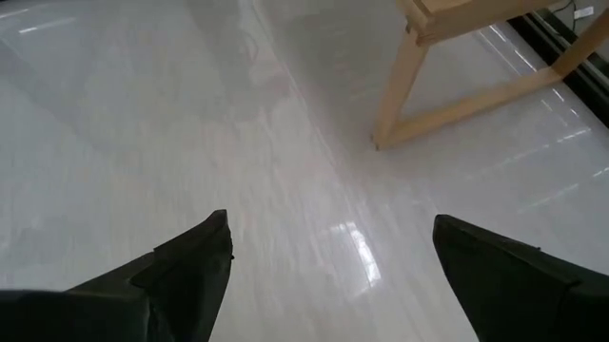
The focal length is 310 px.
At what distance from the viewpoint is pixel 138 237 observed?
29.1cm

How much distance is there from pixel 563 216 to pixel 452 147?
124 millimetres

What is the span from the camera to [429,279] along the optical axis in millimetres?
277

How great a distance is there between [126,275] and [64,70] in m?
0.436

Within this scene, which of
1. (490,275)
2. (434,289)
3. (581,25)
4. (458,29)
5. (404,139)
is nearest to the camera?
(490,275)

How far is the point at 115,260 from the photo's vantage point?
0.927 ft

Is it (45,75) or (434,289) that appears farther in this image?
(45,75)

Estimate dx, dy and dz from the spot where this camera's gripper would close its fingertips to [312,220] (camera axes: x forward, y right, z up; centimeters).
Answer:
(19.0, -0.7, -2.8)

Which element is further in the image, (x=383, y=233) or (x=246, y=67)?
(x=246, y=67)

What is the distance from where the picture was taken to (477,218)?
302mm

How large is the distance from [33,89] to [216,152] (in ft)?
0.802

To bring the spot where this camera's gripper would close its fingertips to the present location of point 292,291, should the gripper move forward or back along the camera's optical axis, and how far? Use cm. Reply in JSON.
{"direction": "forward", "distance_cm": 16.4}

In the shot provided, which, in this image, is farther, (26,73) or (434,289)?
(26,73)

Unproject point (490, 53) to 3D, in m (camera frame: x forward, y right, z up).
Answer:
(0.392, 0.234, 0.154)

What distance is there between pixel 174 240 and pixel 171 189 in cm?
25.3

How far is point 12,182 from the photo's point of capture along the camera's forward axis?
0.314 meters

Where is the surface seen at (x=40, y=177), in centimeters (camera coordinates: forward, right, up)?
(31.7, -28.0, -0.5)

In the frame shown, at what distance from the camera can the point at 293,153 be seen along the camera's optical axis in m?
0.330

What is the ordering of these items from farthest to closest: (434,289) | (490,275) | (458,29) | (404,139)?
(404,139) → (434,289) → (458,29) → (490,275)

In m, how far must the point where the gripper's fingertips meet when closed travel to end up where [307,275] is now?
0.186

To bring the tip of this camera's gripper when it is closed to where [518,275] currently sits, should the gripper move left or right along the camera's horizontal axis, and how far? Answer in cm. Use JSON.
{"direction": "right", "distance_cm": 3.7}

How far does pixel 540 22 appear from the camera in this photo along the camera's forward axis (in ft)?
1.321

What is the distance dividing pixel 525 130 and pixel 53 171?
516 mm

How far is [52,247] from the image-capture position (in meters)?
0.287

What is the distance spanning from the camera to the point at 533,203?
0.308 meters

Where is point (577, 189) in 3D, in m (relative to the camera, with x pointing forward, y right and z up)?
(0.314, 0.278, -0.017)
